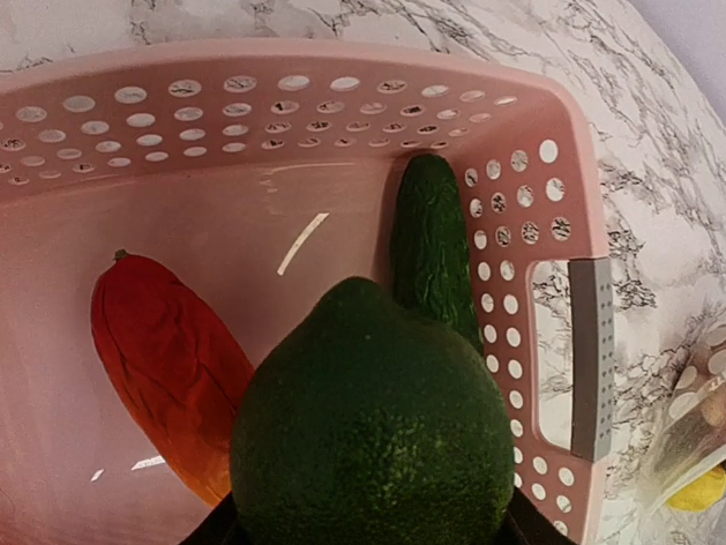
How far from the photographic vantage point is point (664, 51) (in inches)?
12.00

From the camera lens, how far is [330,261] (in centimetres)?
17.0

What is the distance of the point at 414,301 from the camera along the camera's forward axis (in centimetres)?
15.7

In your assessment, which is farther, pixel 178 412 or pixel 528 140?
pixel 528 140

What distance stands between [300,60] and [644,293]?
30.8 cm

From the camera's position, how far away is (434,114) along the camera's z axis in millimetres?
132

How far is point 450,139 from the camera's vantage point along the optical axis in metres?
0.159

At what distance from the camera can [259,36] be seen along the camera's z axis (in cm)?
16.2

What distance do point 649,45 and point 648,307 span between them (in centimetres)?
28.5

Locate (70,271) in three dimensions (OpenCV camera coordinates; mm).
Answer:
(-122, -1, 132)

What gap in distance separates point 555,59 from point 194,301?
278 millimetres

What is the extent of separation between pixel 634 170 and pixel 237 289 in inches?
12.09

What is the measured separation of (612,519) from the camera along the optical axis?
0.844 feet

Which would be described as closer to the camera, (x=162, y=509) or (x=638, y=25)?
(x=162, y=509)

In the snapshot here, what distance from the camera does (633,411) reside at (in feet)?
0.847

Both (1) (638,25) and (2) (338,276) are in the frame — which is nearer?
(2) (338,276)

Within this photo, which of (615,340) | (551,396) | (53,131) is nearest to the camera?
(53,131)

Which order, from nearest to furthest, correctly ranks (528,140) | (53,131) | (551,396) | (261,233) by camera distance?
(53,131) → (528,140) → (261,233) → (551,396)

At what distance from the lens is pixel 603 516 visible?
25.1 cm

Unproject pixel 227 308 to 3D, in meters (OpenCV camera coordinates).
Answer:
(-0.056, 0.015, 0.155)

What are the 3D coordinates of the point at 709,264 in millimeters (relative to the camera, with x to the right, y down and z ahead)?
(390, -11, 318)

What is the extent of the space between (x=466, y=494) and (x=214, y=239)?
13.4 centimetres

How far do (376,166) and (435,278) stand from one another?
0.060 metres
